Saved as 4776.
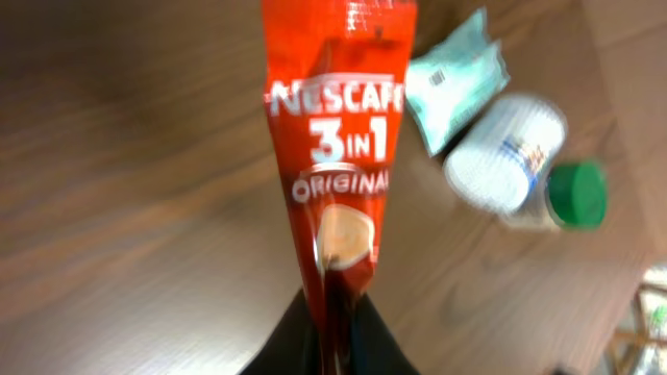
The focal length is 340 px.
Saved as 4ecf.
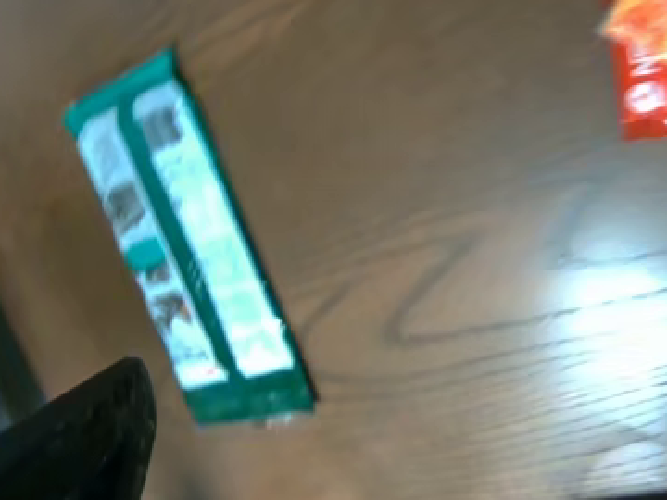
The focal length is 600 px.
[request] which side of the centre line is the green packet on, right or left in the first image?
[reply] Right
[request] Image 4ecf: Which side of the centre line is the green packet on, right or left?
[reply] Left
